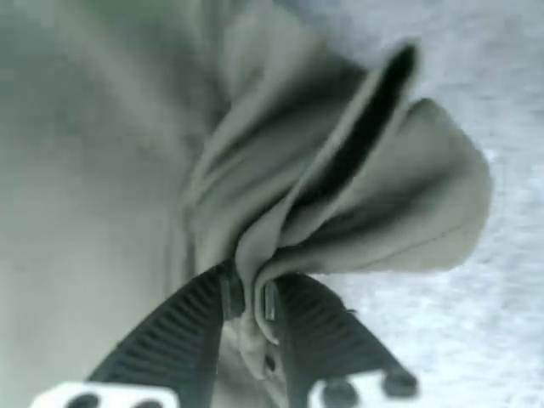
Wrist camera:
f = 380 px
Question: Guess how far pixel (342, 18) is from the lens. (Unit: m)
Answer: approximately 0.130 m

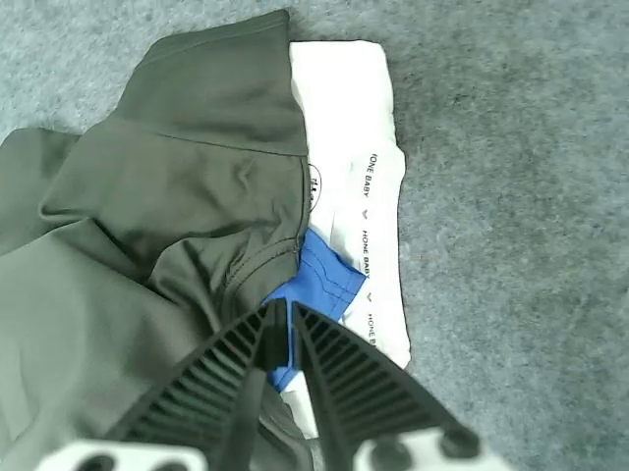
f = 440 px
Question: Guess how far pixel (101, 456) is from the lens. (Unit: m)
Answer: approximately 0.069 m

